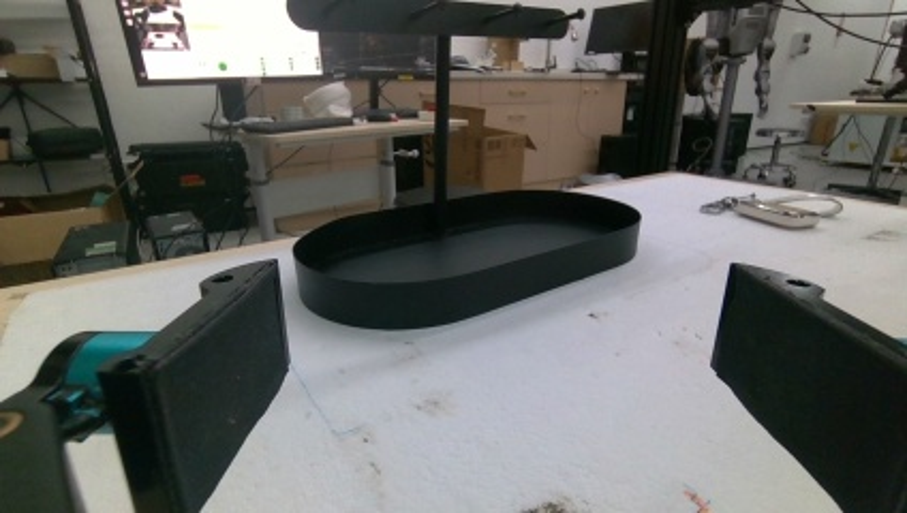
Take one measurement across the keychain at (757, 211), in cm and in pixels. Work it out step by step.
Real size ≈ 15.1 cm
Edges: (700, 211), (841, 211)
Size in the image = 841 - 700 = 141 px
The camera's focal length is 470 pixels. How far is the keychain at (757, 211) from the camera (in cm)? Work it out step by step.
Distance from the camera = focal length · real size / size in the image = 470 · 15.1 / 141 = 50.3 cm
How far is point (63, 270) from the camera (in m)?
1.23
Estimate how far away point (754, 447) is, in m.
0.18
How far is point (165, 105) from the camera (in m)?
2.56
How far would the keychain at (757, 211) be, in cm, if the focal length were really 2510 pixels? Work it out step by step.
Distance from the camera = focal length · real size / size in the image = 2510 · 15.1 / 141 = 268.8 cm
